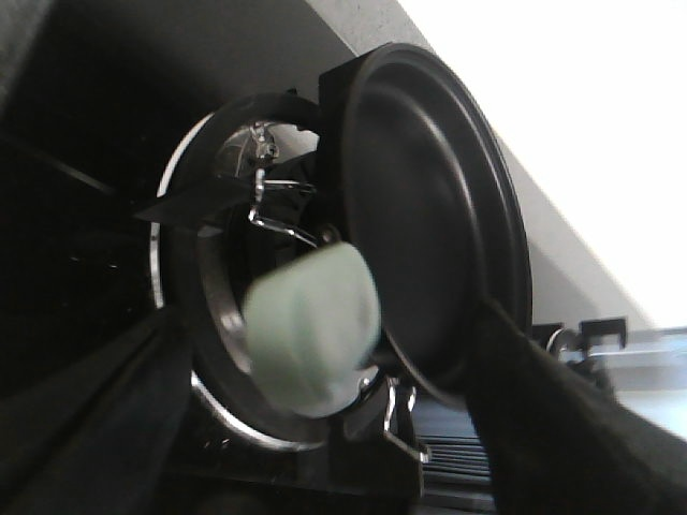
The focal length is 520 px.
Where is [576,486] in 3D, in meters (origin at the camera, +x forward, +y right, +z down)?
(0.074, 0.032, 0.035)

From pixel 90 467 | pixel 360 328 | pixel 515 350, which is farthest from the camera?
pixel 360 328

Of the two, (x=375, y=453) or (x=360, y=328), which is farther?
(x=375, y=453)

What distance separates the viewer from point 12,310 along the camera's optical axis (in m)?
0.170

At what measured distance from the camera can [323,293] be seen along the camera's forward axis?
0.403ft

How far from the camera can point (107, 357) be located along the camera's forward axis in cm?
8.4

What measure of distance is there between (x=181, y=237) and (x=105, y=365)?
0.427 feet

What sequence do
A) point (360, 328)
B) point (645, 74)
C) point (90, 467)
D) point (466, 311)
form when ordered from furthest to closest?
point (645, 74)
point (466, 311)
point (360, 328)
point (90, 467)

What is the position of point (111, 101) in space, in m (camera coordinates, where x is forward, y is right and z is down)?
(0.213, -0.094, -0.053)

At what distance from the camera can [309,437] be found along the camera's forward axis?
0.245 m

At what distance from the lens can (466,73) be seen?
1.689 ft

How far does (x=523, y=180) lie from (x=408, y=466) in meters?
0.481

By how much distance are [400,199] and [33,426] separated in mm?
213

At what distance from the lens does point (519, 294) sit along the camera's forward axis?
28.5 cm

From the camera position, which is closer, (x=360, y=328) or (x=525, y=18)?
(x=360, y=328)

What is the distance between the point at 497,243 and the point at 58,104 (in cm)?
22.3

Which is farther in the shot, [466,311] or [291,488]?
[466,311]

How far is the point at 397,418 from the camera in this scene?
0.740 ft

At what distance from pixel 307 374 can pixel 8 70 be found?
15.8 centimetres

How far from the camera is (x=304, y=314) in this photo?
4.47 inches

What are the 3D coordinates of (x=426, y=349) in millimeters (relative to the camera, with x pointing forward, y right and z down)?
(251, 39, 55)

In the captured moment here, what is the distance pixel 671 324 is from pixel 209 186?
45.68 inches

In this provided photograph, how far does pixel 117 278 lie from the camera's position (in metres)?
0.200
